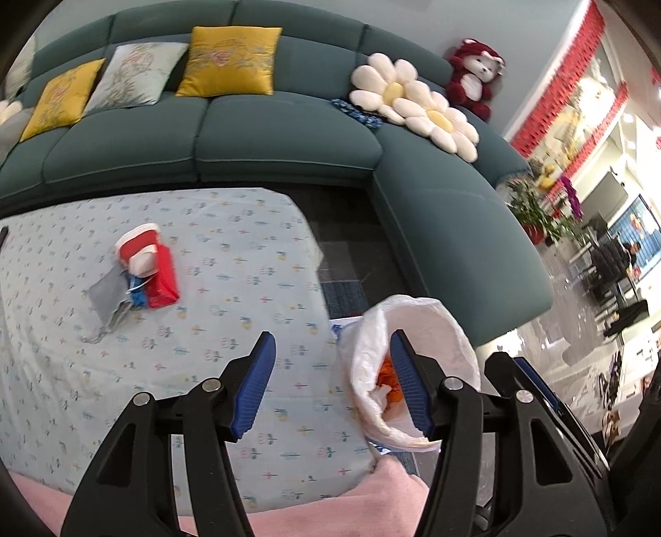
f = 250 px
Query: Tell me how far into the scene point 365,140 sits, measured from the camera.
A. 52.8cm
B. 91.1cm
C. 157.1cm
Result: B. 91.1cm
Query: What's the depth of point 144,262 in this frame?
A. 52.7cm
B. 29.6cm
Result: B. 29.6cm
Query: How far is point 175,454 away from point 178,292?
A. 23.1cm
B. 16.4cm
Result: A. 23.1cm
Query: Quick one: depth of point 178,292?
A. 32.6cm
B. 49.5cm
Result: A. 32.6cm
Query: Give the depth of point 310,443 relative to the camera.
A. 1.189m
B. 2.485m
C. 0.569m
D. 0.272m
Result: D. 0.272m
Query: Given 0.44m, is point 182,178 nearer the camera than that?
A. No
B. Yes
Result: A. No
